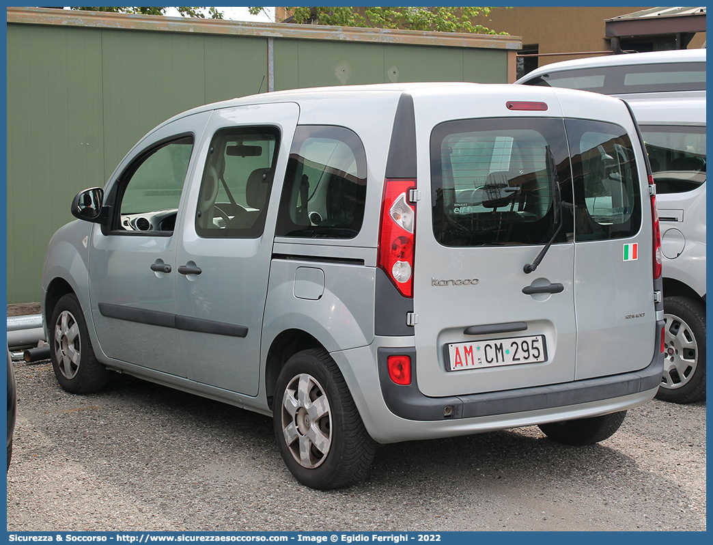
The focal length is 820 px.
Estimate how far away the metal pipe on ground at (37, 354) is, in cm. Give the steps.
Opposite edges: (23, 357), (50, 351)
Physical size ≈ 23.4 cm
Size in pixels = √((50 − 23)² + (357 − 351)²) = 28 px
Depth = focal length × physical size / size in pixels = 820 × 23.4 / 28 = 685.3 cm
